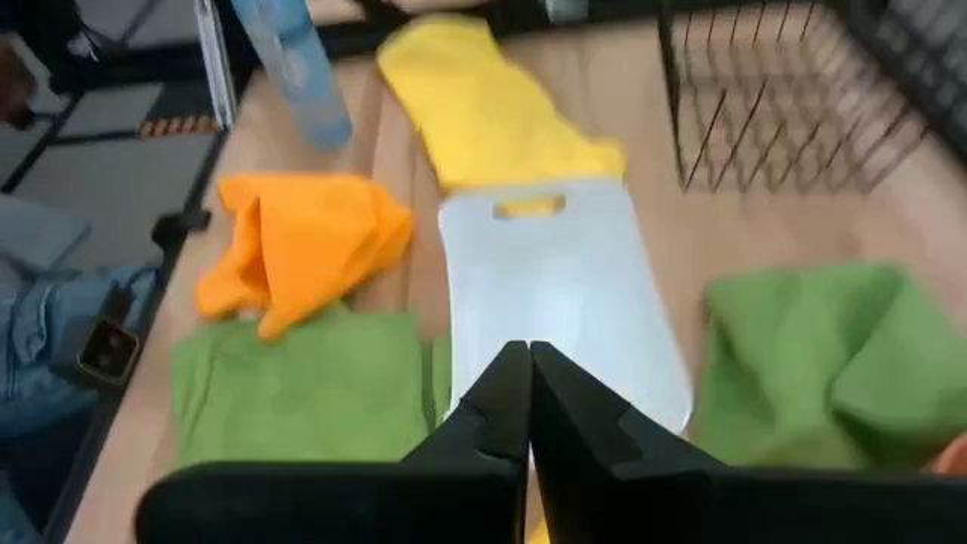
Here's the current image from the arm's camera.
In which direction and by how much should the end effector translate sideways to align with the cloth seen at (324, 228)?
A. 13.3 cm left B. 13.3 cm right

A.

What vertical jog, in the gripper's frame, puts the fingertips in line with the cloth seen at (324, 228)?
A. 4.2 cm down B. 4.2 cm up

A.

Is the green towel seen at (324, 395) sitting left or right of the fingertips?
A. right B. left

B.

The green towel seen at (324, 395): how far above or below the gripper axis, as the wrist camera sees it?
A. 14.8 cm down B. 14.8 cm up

A.

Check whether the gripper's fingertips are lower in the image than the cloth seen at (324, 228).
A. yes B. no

A.

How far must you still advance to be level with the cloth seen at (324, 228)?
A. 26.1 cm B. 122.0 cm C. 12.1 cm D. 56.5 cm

A.

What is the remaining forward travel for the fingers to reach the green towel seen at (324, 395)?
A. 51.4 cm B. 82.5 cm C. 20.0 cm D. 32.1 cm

C.

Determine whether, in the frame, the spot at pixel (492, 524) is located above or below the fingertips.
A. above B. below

B.

